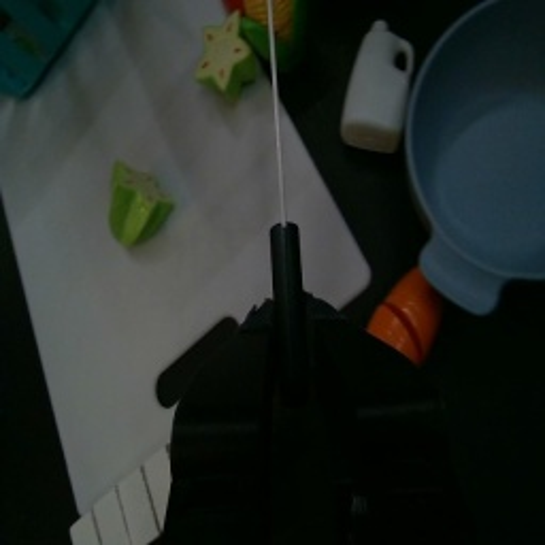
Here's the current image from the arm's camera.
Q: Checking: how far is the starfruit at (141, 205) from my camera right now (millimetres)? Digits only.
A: 260
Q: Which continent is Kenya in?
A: Kenya is in Africa.
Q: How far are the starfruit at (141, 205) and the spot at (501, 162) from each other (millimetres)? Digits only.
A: 256
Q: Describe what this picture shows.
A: A dark gripper hovers over a dimly lit surface with a white board, pieces of green toy fruit, a small white jug, an orange toy item and a blue pan-like container.
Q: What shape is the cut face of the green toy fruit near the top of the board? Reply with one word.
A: Star
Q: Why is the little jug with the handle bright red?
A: The little jug is actually white, not red.
